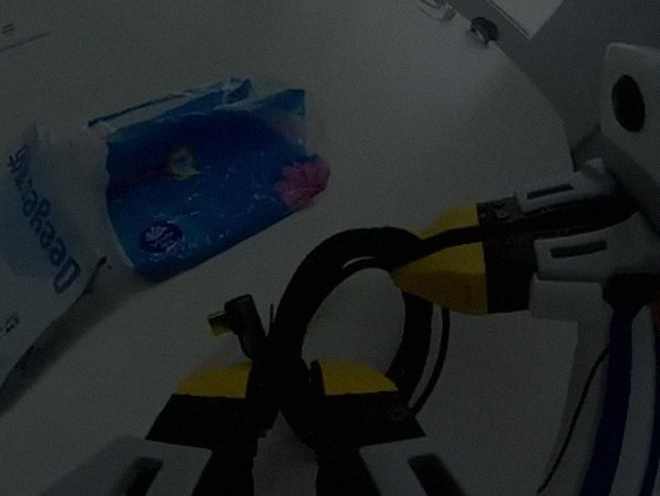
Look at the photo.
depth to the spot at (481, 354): 21.4 cm.
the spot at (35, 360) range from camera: 9.0 cm.
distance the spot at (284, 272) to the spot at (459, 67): 57.8 cm.
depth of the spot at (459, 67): 53.3 cm.
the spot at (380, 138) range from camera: 27.0 cm.
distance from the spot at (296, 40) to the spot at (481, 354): 33.5 cm.
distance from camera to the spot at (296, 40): 29.3 cm.
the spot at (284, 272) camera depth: 17.0 cm.
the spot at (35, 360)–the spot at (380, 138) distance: 28.3 cm.
